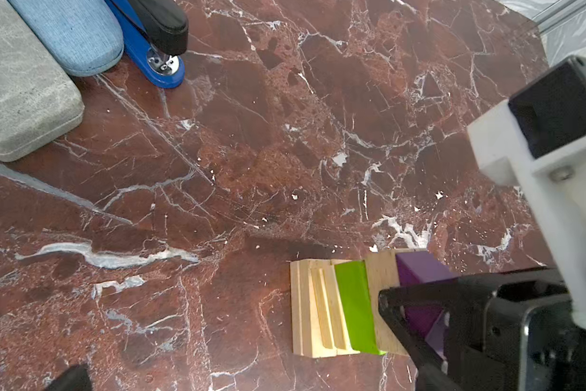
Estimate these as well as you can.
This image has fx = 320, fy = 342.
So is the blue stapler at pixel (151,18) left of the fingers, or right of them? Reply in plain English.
Looks like left.
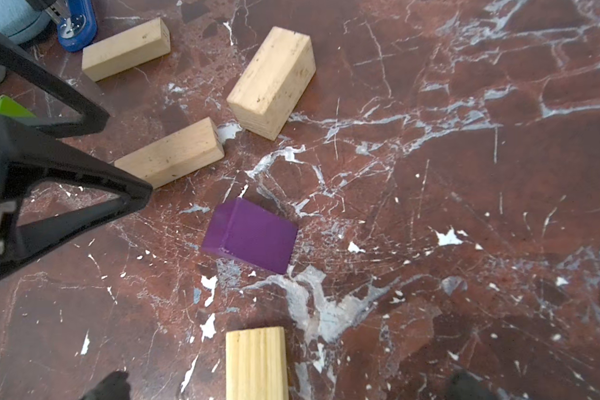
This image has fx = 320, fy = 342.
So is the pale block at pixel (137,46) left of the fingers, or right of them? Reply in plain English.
Looks like left.
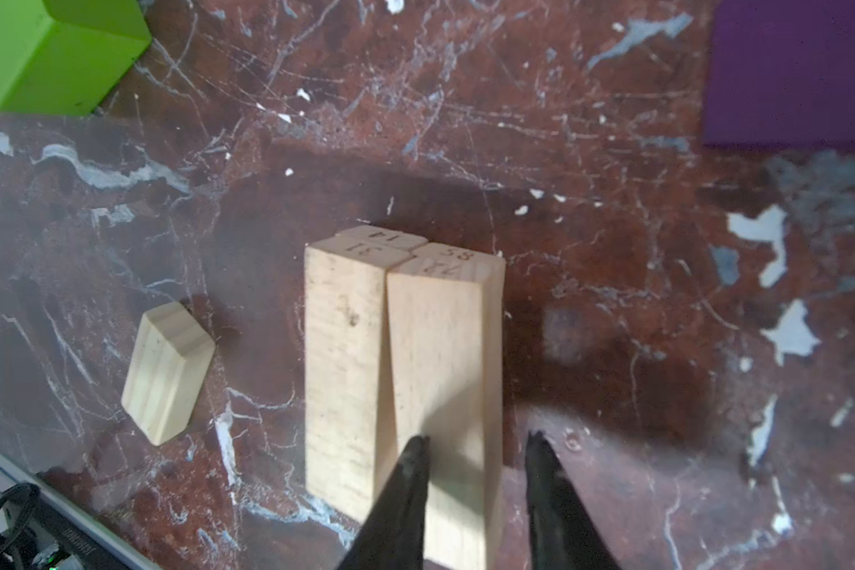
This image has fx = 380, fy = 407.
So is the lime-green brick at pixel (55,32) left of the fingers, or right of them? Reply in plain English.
Looks like left.
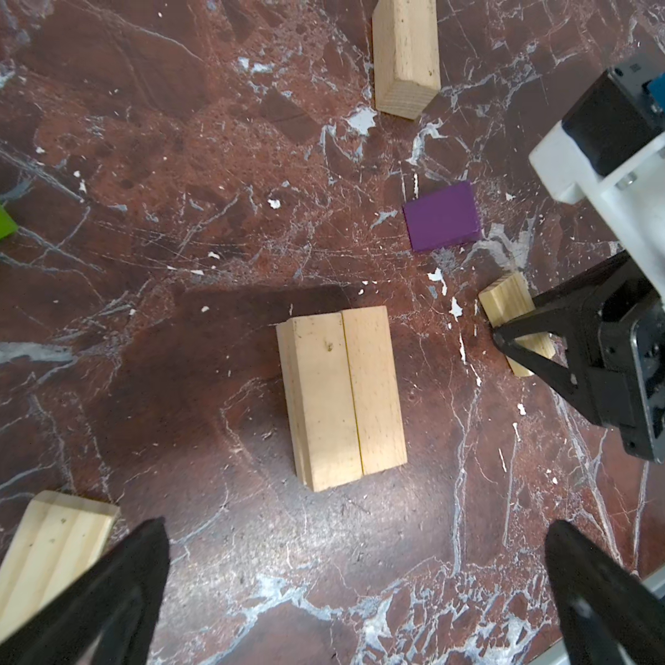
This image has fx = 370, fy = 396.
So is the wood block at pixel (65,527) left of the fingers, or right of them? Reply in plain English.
Looks like left.
